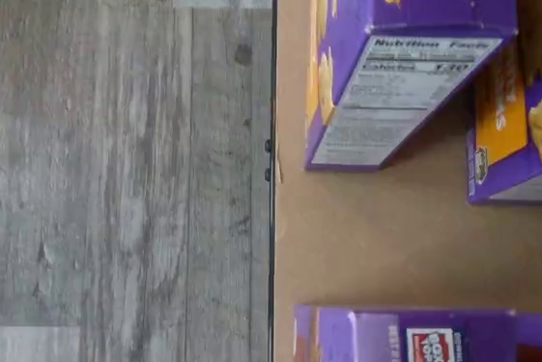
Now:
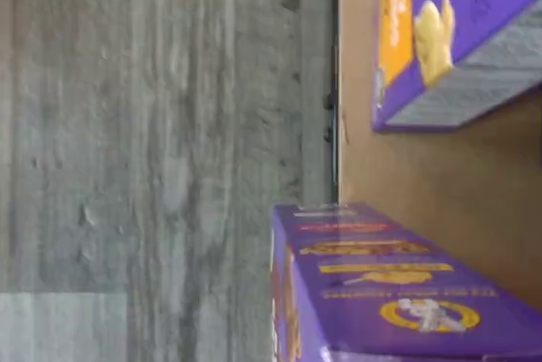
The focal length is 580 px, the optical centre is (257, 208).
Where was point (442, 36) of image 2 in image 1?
[327, 81]
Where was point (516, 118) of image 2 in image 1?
[438, 160]
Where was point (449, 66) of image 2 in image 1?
[332, 106]
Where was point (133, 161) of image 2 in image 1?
[92, 201]
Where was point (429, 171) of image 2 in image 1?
[357, 208]
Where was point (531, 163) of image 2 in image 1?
[453, 201]
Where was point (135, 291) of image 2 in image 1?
[89, 325]
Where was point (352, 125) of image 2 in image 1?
[286, 166]
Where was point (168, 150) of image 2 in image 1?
[125, 191]
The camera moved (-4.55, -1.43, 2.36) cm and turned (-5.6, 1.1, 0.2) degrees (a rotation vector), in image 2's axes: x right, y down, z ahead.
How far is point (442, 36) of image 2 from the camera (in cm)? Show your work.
In image 1: (327, 81)
Lens distortion: small
Without the rotation = (327, 81) rotated by (5.6, -1.1, -0.2) degrees = (317, 20)
Parallax in x = 317 − 442 = -125 px
Pixels from centre = 317 − 257 = 60 px
Depth = (focal length × move right − pixels from centre × move ahead) ÷ parallax = (580 × (-4.55) − 60 × 2.36) ÷ (-125) = (-2639 − 141.6) ÷ (-125) = -2780.6 ÷ (-125) = 22.2 cm
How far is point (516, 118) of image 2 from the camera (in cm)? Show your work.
In image 1: (438, 160)
Lens distortion: small
Without the rotation = (438, 160) rotated by (5.6, -1.1, -0.2) degrees = (428, 102)
Parallax in x = 428 − 516 = -88 px
Pixels from centre = 428 − 257 = 171 px
Depth = (focal length × move right − pixels from centre × move ahead) ÷ parallax = (580 × (-4.55) − 171 × 2.36) ÷ (-88) = (-2639 − 403.56) ÷ (-88) = -3042.56 ÷ (-88) = 34.6 cm
